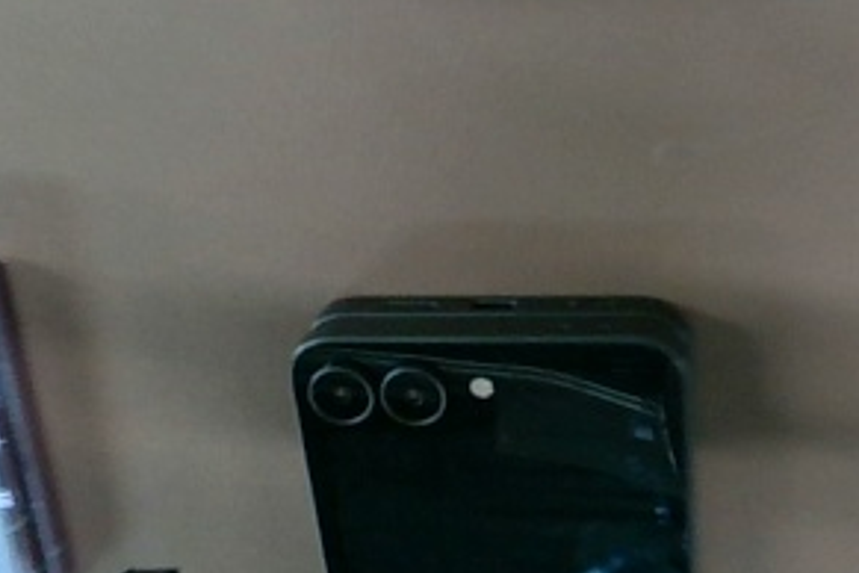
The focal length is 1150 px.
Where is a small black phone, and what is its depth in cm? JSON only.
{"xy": [500, 459], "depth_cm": 20.9}
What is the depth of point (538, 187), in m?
0.203
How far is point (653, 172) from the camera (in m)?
0.200
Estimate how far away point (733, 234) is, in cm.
20.3
